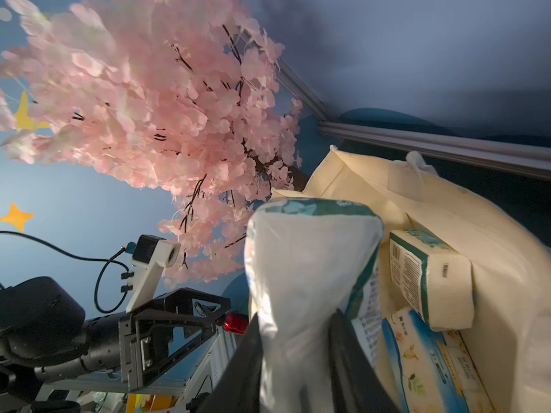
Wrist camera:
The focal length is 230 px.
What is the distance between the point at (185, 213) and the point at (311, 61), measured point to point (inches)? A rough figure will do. 17in.
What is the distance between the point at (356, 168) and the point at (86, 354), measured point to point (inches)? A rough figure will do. 14in.
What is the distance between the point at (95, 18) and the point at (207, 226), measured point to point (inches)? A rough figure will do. 11in.
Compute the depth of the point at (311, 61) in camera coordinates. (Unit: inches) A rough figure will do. 21in.
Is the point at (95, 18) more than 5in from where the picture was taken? Yes.
